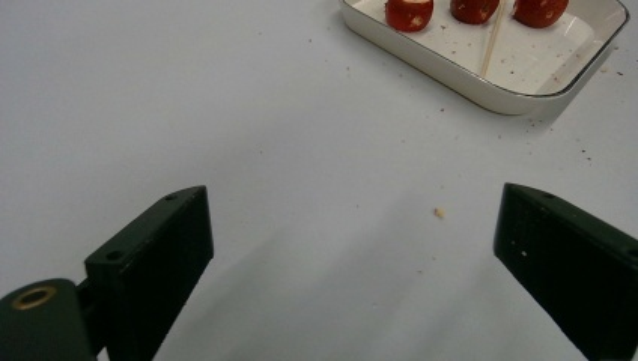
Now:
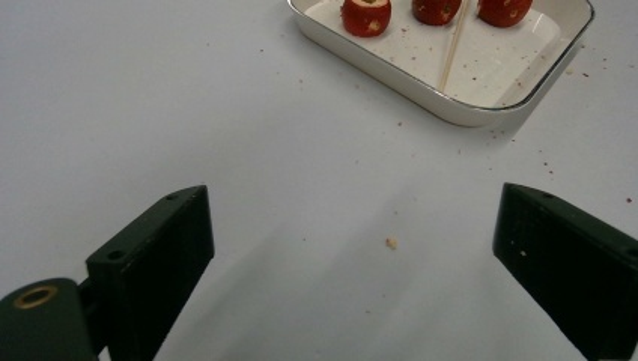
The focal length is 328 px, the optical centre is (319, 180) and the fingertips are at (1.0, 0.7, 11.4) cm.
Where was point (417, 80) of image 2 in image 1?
[459, 67]
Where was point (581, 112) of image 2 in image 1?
[617, 106]
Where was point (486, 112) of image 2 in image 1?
[527, 98]
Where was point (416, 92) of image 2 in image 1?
[458, 80]
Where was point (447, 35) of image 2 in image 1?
[485, 33]
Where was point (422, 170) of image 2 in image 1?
[464, 152]
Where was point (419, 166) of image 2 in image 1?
[461, 147]
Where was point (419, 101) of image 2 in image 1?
[460, 90]
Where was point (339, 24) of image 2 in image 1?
[382, 19]
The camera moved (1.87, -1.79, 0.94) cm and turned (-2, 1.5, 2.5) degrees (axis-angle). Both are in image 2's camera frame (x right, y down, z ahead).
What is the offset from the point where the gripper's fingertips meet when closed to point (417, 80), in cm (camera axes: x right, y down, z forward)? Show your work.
Same point in image 1: (459, 67)
Lens distortion: small
With the camera's turn undone = (459, 67) rotated by (2, -1.5, -2.5) degrees = (445, 49)
Disparity in y = 49 - 80 = -31 px
Pixels from centre = 49 - 180 = -131 px
Depth = (focal length × move down - pixels from centre × move ahead) / disparity = (328 × (-1.79) - (-131) × 0.94) / (-31) = (-587.12 - (-123.14)) / (-31) = -463.98 / (-31) = 15.0 cm
Right of the camera = (x - centre x) × depth / focal length = (417 - 319) × 15.0 / 328 = 4.5 cm
Down from the camera = (y - centre y) × depth / focal length = (80 - 180) × 15.0 / 328 = -4.6 cm
Offset = (right, down, depth) - fingertips = (4.5, -4.6, 15.0) - (1.0, 0.7, 11.4) = (3.5, -5.3, 3.6) cm
Is that point where the fingertips would close? no
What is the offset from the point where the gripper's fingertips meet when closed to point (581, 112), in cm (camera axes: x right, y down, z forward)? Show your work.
Same point in image 1: (617, 106)
Lens distortion: small
With the camera's turn undone = (617, 106) rotated by (2, -1.5, -2.5) degrees = (601, 83)
Disparity in y = 83 - 112 = -29 px
Pixels from centre = 83 - 180 = -97 px
Depth = (focal length × move down - pixels from centre × move ahead) / disparity = (328 × (-1.79) - (-97) × 0.94) / (-29) = (-587.12 - (-91.18)) / (-29) = -495.94 / (-29) = 17.1 cm
Right of the camera ≈ 13.8 cm
Down from the camera ≈ -3.6 cm
Offset = (right, down, depth) - fingertips = (13.8, -3.6, 17.1) - (1.0, 0.7, 11.4) = (12.8, -4.3, 5.7) cm
Is that point where the fingertips would close? no
